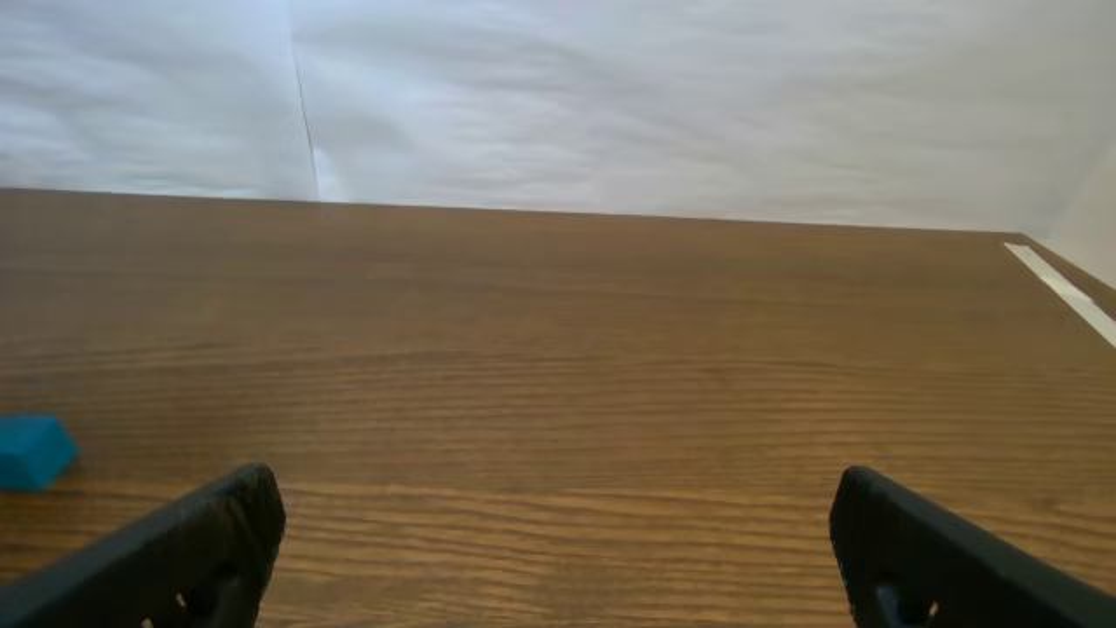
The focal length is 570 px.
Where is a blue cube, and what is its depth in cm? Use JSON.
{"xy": [32, 450], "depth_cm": 28.7}
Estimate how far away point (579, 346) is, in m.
0.431
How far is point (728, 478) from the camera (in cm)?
32.9
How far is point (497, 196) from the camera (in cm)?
62.5
